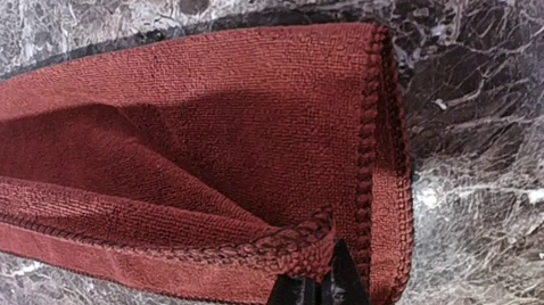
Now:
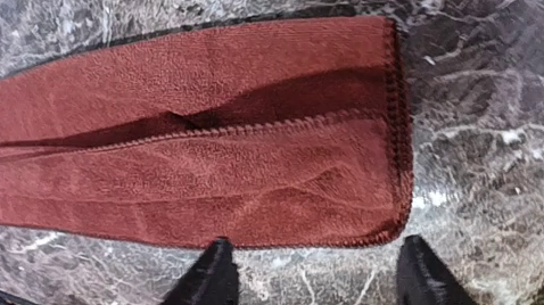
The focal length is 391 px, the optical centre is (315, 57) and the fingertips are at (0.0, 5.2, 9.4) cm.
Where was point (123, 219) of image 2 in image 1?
[98, 258]
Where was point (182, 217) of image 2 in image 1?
[156, 264]
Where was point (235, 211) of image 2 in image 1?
[209, 265]
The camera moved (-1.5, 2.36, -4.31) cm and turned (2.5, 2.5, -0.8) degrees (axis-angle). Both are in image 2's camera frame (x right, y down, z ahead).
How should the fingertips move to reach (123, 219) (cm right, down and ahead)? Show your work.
In image 1: (98, 258)
Lens distortion: too large to triangulate
Estimated depth ≈ 22.6 cm
Right of the camera ≈ -13.0 cm
Down from the camera ≈ 10.9 cm
From the fingertips = (right, down, depth) − fingertips = (-13.0, 10.9, 22.6) − (0.0, 5.2, 9.4) = (-13.0, 5.7, 13.2) cm
If I closed now, would that point be between the fingertips? no
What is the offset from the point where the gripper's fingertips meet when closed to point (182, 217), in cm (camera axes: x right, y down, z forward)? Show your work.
In image 1: (156, 264)
Lens distortion: too large to triangulate
Estimated depth ≈ 21.3 cm
Right of the camera ≈ -8.0 cm
Down from the camera ≈ 9.7 cm
From the fingertips = (right, down, depth) − fingertips = (-8.0, 9.7, 21.3) − (0.0, 5.2, 9.4) = (-8.0, 4.5, 11.9) cm
If I closed now, would that point be between the fingertips? no
